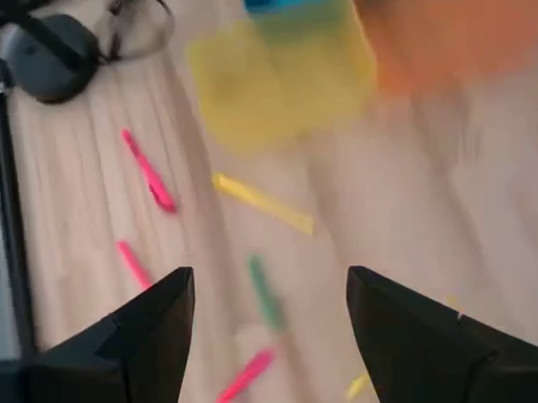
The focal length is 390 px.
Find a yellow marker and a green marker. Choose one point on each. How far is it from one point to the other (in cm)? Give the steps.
Yellow marker: pixel (244, 192), depth ≈ 45.5 cm
Green marker: pixel (268, 304), depth ≈ 43.3 cm
Offset in the image plane ≈ 12.8 cm
Depth offset = 45.5 − 43.3 = 2.2 cm
Distance = √(offset in the image plane² + depth offset²) = √(12.8² + 2.2²) = 13.0 cm
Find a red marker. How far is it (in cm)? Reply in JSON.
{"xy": [261, 361], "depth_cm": 42.2}
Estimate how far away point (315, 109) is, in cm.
45.8
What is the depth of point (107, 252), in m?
0.491
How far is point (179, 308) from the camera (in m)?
0.086
